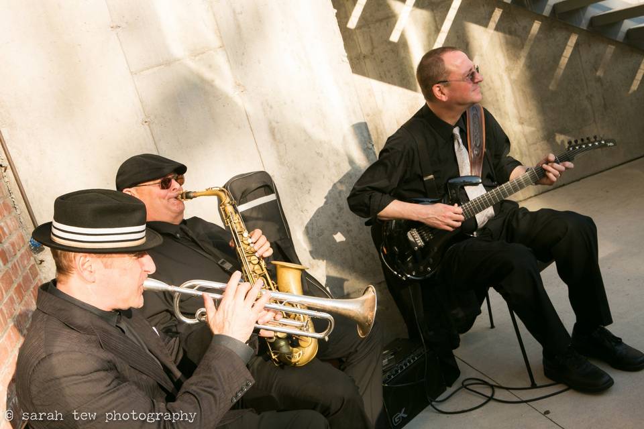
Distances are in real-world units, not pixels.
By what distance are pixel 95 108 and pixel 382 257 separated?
1.70m

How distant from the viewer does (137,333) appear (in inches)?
86.9

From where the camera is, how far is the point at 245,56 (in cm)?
355

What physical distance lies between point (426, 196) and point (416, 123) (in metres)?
0.40

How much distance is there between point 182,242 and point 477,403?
5.22 ft

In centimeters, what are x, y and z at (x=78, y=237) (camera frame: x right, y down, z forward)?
(-74, 7, 192)

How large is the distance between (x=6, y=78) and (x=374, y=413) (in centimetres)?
242

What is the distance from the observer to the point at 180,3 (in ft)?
11.2

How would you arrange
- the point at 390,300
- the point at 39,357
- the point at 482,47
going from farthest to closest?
the point at 482,47, the point at 390,300, the point at 39,357

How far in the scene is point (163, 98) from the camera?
135 inches

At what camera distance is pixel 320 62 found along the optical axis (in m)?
3.65

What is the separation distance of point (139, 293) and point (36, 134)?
1613 millimetres

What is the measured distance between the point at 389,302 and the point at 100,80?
2.09 metres

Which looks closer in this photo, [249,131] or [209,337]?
[209,337]

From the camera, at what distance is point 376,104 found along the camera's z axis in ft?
18.4

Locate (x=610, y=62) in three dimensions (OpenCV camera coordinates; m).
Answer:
(2.79, -1.47, 6.13)

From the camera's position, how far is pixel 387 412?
294cm

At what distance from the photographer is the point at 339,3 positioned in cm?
547

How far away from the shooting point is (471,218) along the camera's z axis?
3209mm

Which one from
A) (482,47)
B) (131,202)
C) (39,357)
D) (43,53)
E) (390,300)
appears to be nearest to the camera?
(39,357)

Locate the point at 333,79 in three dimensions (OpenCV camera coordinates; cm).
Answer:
(6, -79, 368)

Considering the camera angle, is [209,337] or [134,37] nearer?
[209,337]

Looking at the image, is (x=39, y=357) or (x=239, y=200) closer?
(x=39, y=357)
